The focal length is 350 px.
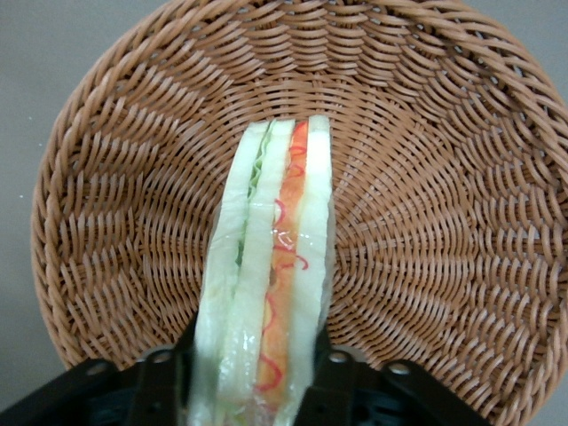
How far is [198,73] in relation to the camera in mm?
187

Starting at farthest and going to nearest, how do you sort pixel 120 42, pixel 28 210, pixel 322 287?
pixel 28 210, pixel 120 42, pixel 322 287

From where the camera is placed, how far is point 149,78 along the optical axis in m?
0.175

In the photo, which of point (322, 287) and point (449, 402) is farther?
point (322, 287)

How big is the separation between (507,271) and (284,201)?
14.5 centimetres

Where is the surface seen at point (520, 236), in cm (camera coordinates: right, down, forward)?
(13.1, 1.1, 19.2)

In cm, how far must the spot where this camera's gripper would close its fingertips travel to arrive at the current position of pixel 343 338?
8.8

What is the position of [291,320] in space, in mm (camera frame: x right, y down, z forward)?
(2, 38, 128)

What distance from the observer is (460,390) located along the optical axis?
207 millimetres

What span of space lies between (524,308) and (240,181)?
17.2 cm

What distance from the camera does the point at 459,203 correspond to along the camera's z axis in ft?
0.694

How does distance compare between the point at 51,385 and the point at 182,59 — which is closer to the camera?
the point at 51,385

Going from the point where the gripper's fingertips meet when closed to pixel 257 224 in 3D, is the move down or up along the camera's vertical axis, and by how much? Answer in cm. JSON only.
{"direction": "up", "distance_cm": 4.9}

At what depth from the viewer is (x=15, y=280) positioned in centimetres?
24.6

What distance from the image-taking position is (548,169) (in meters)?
0.168

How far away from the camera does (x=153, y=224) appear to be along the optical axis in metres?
0.223

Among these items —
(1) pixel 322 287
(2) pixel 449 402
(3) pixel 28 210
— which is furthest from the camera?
(3) pixel 28 210

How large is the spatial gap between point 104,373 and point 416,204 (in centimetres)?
18.0

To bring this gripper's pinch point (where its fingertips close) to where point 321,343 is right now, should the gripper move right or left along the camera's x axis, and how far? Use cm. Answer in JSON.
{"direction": "right", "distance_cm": 2.5}

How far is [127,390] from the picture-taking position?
0.104 meters

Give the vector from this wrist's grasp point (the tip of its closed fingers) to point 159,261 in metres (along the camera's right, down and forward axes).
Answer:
(-0.071, -0.024, 0.062)

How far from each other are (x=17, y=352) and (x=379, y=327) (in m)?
0.265

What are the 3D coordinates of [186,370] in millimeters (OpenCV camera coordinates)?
(-36, 55, 122)

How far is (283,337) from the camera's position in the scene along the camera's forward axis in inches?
4.90

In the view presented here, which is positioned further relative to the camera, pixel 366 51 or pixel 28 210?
pixel 28 210

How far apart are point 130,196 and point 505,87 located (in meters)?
0.213

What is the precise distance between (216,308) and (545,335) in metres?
0.174
